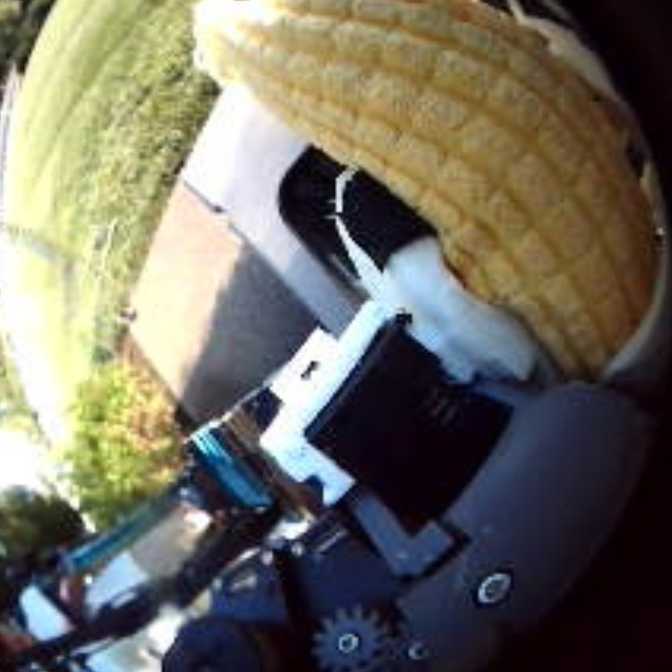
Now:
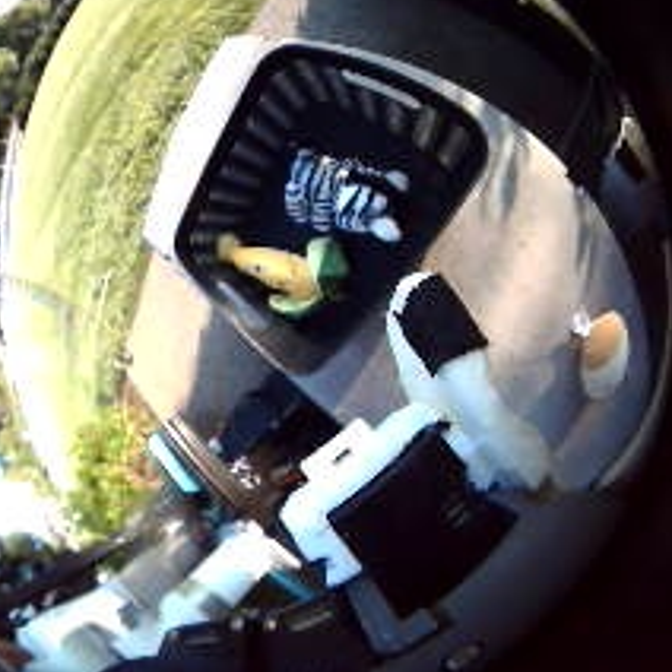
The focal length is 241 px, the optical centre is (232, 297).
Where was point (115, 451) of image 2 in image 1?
[115, 410]
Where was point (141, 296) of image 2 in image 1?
[149, 248]
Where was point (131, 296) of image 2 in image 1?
[138, 247]
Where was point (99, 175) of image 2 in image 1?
[107, 116]
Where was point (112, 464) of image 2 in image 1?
[112, 423]
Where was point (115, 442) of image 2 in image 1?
[115, 400]
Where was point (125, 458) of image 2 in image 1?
[125, 417]
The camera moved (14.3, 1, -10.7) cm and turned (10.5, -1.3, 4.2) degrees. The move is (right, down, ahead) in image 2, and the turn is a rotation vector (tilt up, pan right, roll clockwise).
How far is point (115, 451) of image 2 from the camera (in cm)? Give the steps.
Match in image 1: (115, 410)
Lens distortion: too large to triangulate
Depth ~ 167.3 cm
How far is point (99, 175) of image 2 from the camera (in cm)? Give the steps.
Match in image 1: (107, 116)
Lens distortion: too large to triangulate
Depth ~ 191.9 cm
